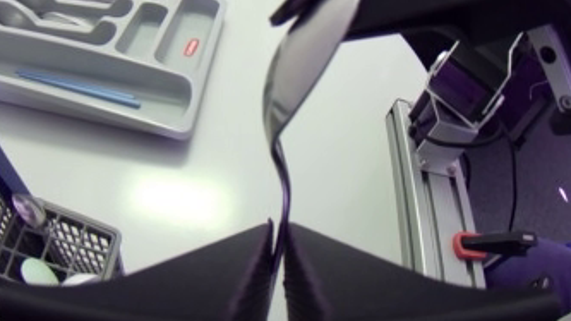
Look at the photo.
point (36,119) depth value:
37.8 cm
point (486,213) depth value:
146.5 cm
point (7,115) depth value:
36.8 cm
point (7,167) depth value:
17.4 cm
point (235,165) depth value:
41.6 cm
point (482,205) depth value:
149.0 cm
